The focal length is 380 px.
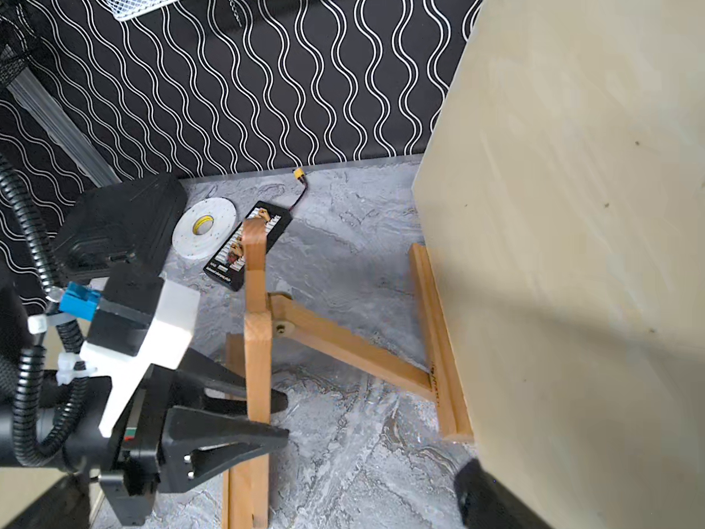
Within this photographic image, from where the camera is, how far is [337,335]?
28.2 centimetres

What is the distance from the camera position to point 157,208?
60.6 centimetres

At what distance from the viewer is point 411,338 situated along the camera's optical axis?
1.475ft

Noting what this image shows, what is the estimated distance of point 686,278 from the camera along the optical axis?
5.96 inches

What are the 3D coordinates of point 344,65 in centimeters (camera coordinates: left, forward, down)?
(1.7, 56.0, -26.1)

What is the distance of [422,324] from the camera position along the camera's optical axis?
0.443m

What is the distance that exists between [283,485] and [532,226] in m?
0.318

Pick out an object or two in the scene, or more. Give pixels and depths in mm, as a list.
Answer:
- ledge strip (440, 347): 371 mm

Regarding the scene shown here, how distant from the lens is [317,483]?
14.73 inches

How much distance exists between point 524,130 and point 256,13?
1.456ft

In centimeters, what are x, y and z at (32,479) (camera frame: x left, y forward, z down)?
(41.5, 42.0, 26.1)

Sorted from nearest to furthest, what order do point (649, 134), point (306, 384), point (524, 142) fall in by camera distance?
point (649, 134) → point (524, 142) → point (306, 384)

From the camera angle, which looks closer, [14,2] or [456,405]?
[456,405]

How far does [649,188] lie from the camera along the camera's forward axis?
6.39 inches

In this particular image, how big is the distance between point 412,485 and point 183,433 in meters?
0.235

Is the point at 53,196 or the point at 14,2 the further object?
the point at 53,196

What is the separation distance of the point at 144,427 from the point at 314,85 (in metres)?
0.512

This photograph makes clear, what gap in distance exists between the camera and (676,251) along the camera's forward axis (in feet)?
0.507
